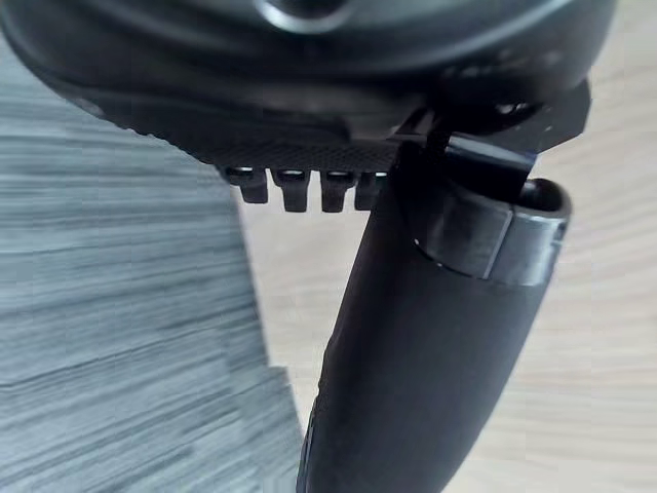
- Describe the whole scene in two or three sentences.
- A rounded black object fills the top of the view, with a row of short black teeth along its lower edge and a thick black handle-like part extending downward. Behind it, a streaked blue-grey surface covers the left side. The rest of the background is a pale surface with a faint wood-like grain.
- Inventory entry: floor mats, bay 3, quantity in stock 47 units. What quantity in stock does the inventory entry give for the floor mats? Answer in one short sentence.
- The entry gives 47 units in stock.
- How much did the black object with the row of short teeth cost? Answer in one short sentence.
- I can't tell its price from the photo.
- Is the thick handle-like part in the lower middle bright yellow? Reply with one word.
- Black
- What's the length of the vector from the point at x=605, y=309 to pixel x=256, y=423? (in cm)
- 62.0 cm
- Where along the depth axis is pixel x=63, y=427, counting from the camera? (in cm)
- 46.1 cm
